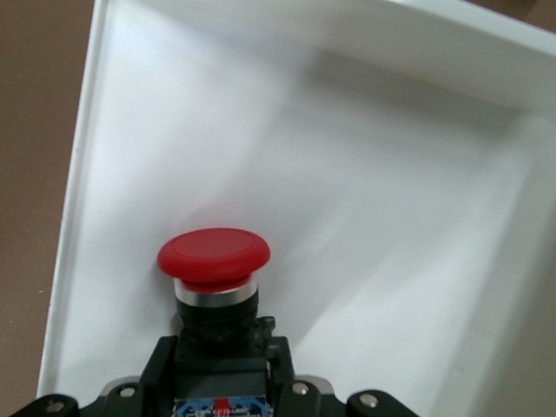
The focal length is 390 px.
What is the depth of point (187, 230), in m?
0.146
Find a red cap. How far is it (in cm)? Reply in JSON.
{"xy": [211, 258], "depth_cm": 12.5}
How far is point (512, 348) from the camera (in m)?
0.189
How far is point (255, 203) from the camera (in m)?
0.146
